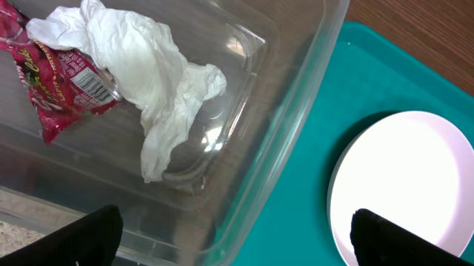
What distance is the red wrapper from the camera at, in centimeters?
17.3 cm

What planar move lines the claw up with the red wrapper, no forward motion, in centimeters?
left: 12.2 cm, up: 2.5 cm

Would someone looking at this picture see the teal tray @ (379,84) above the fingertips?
yes

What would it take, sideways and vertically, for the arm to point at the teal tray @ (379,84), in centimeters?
right: 15.4 cm, up: 0.6 cm

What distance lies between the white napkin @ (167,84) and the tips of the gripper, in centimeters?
11.4 cm

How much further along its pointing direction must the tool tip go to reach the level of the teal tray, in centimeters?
18.5 cm

